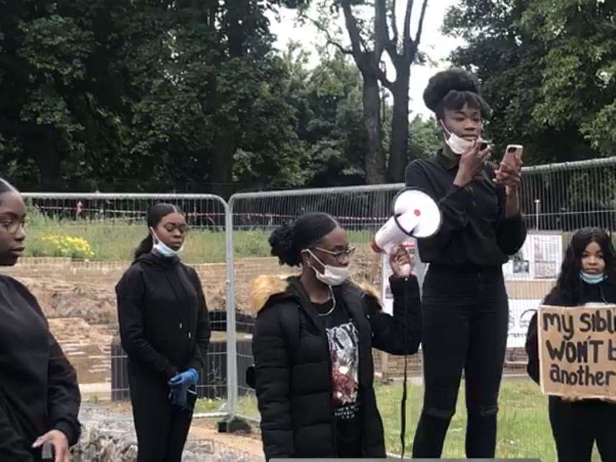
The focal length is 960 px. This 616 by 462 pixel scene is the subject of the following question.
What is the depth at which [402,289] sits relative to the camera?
3.99 metres

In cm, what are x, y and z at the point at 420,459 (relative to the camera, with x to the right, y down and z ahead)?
(30, 60, 253)

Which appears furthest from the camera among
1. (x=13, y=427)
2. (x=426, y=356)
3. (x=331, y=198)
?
(x=331, y=198)

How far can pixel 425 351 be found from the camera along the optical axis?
4.14 m

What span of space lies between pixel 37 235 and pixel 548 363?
6.18 meters

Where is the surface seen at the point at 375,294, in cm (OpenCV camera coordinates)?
(30, 28, 428)

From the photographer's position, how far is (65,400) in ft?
12.6

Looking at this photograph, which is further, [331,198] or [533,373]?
[331,198]

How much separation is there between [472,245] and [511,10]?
3110cm

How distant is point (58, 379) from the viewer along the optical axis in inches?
153

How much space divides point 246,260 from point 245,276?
7.8 inches

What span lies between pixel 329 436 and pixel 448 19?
111 ft

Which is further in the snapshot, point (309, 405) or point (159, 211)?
point (159, 211)

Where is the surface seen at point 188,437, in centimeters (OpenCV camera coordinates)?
(-103, 178, 829)

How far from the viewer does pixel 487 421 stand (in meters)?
4.14

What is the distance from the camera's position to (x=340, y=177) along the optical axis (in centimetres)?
4667

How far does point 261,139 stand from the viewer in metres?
33.6

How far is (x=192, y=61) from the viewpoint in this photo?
32.2 metres

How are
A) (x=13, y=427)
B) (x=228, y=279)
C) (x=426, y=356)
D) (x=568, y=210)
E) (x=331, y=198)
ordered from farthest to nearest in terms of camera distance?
(x=228, y=279) → (x=331, y=198) → (x=568, y=210) → (x=426, y=356) → (x=13, y=427)

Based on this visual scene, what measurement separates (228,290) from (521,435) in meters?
3.97

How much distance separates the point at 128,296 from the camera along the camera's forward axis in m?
6.00

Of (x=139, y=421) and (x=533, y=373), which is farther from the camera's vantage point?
(x=139, y=421)

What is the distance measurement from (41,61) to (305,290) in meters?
27.5
